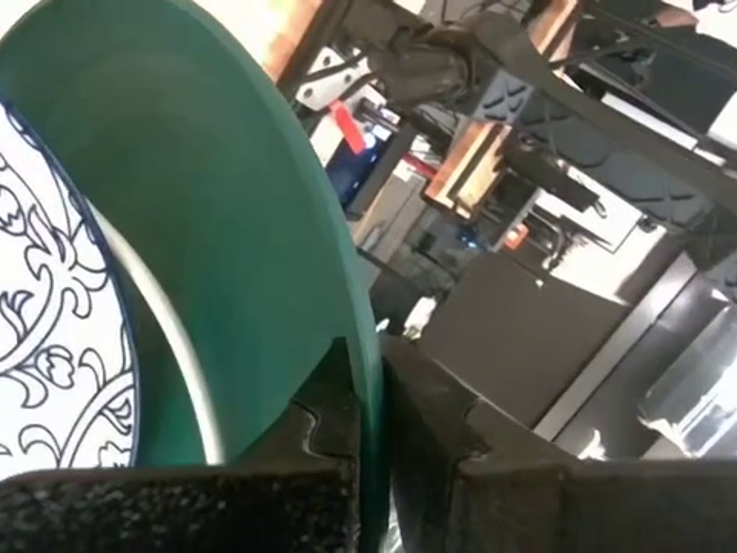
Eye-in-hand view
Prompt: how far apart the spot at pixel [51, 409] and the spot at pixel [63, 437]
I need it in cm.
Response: 0.9 centimeters.

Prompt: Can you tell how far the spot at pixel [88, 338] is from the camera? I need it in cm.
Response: 13.7 centimeters.

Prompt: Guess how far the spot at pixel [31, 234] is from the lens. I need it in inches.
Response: 5.1 inches.

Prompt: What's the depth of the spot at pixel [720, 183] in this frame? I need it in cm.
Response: 35.5 centimeters.

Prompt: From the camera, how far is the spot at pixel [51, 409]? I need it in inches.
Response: 5.8 inches.

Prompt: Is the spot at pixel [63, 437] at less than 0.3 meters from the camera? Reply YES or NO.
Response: YES.

